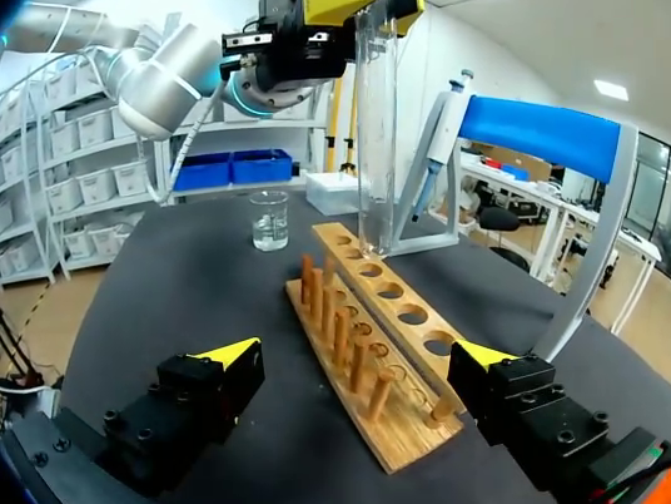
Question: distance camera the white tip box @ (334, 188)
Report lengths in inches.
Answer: 21.6

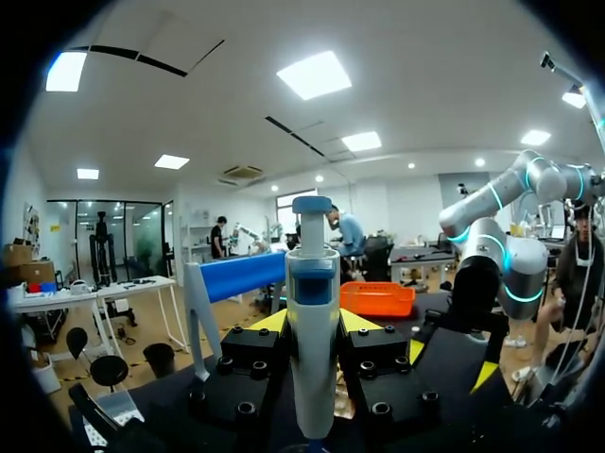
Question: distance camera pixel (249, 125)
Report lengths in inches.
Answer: 93.6

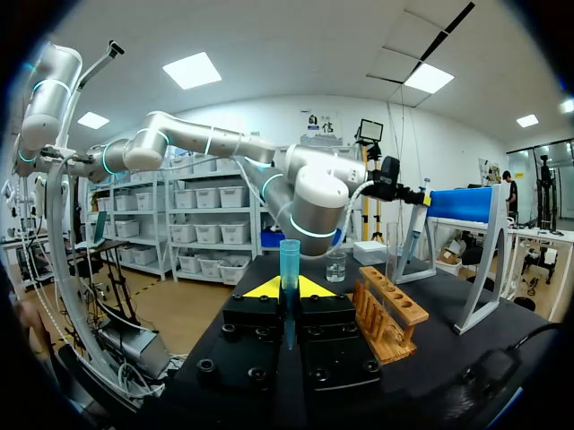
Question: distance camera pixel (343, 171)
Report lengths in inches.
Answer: 15.9

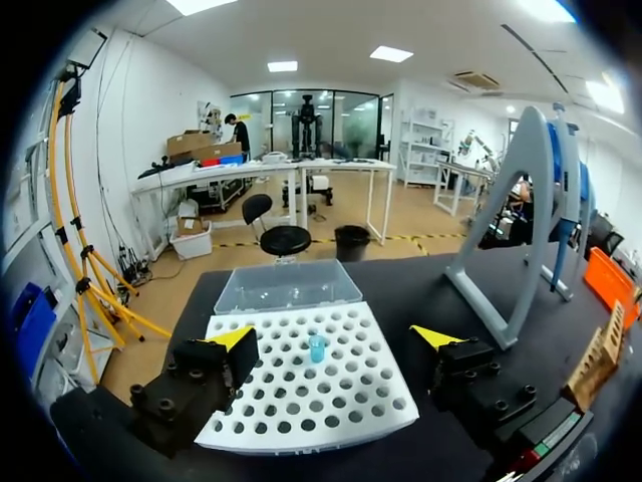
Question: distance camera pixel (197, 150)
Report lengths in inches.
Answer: 84.6

